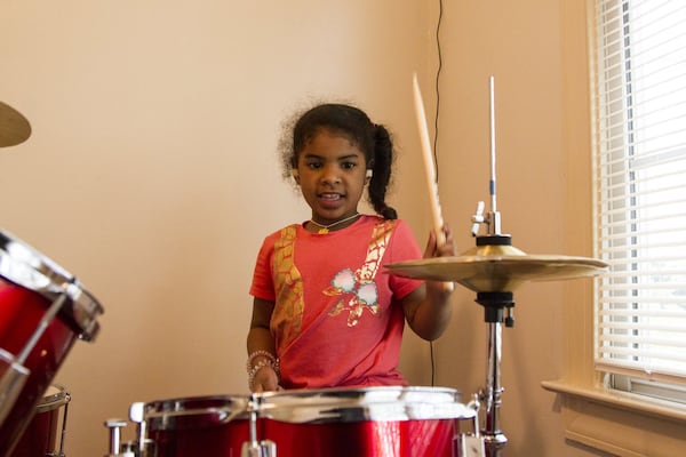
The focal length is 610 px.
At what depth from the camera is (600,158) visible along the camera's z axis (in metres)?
1.05

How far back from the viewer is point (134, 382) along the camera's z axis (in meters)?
1.27

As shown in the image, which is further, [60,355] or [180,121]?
[180,121]

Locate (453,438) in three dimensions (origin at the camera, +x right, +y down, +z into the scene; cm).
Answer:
(13, 24, 70)

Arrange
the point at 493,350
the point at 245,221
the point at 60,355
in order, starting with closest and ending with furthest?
the point at 60,355
the point at 493,350
the point at 245,221

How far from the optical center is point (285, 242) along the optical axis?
117cm

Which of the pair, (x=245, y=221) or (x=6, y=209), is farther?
(x=245, y=221)

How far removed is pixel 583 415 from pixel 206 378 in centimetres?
76

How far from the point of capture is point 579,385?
1.04m

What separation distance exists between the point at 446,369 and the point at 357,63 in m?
0.78

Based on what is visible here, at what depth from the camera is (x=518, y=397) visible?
3.94 feet

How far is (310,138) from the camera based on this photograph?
1.13 meters

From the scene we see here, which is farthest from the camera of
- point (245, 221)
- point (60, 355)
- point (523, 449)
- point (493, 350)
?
point (245, 221)

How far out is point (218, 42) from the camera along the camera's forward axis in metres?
1.39

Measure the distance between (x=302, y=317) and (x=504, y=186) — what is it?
0.52m

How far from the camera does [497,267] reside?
0.72 m

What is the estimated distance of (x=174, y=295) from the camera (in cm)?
131

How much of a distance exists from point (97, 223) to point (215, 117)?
1.13 feet

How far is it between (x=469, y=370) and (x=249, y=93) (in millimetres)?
808

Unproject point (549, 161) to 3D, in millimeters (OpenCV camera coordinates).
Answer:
(390, -126, 1155)

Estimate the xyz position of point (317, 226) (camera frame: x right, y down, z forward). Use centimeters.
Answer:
(-5, 0, 116)

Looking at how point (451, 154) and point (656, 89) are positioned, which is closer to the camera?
point (656, 89)

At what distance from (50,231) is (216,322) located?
1.27ft
